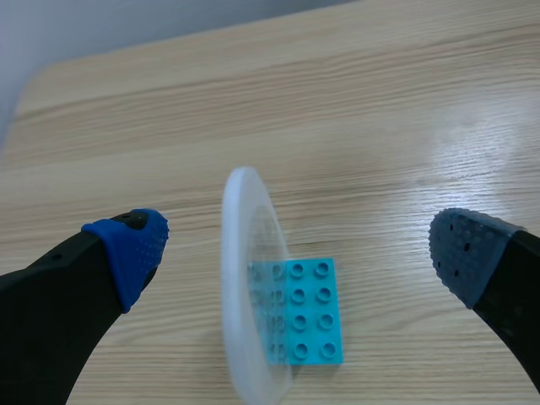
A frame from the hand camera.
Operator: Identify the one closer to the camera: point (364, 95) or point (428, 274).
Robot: point (428, 274)
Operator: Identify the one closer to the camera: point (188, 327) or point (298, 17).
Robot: point (188, 327)
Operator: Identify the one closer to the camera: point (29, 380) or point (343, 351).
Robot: point (29, 380)
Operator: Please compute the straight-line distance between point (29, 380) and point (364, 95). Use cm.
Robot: 29.3
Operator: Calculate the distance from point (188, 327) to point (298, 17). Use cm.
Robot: 32.4
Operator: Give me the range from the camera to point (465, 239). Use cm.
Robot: 8.9
